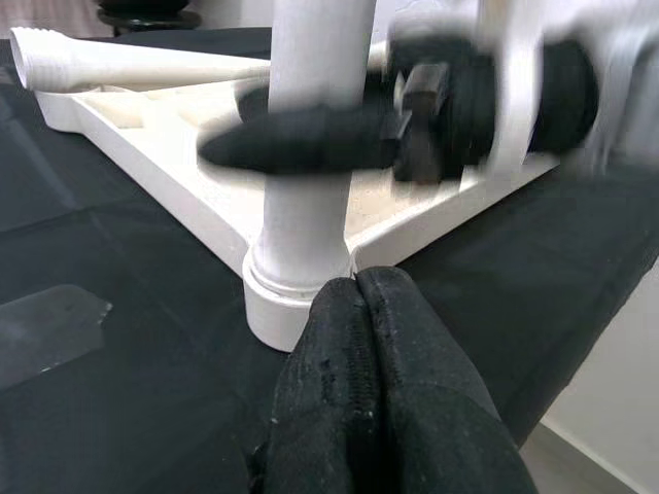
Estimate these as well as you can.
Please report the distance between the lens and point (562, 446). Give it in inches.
34
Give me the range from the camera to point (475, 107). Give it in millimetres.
139
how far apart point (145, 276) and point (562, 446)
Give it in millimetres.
929
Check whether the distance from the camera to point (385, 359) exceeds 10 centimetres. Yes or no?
no
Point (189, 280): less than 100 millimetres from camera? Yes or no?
no
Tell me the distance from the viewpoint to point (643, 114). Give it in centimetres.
15
